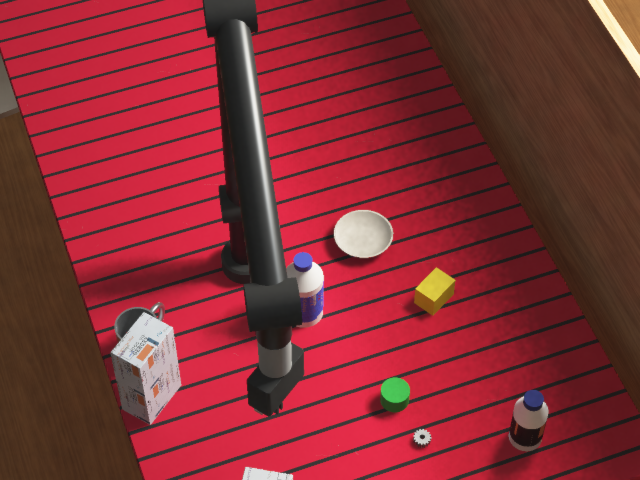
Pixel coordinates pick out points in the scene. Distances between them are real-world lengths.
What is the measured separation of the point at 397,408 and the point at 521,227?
1.416ft

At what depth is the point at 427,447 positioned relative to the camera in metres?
2.36

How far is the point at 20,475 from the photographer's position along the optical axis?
3.09 m

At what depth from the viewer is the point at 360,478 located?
7.641 feet

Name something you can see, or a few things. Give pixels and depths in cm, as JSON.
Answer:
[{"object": "cylinder", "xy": [395, 394], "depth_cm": 238.2}, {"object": "block", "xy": [434, 291], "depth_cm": 248.5}]

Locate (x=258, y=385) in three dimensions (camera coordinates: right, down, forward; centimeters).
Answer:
(-8.4, 19.8, 205.0)

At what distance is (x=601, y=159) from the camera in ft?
7.85

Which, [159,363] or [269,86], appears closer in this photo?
[159,363]

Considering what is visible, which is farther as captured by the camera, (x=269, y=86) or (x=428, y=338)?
(x=269, y=86)

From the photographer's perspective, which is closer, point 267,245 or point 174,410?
point 267,245

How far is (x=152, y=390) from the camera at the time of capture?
91.64 inches

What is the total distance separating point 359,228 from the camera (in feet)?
8.56

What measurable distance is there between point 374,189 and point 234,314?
35.6cm

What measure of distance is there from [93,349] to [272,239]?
1.41 meters

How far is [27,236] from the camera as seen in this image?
11.325 feet

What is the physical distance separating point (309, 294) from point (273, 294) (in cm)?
49.1

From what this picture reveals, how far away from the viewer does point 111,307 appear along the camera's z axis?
2.52m

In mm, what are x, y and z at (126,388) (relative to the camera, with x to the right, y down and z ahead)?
(-299, 229, 2329)
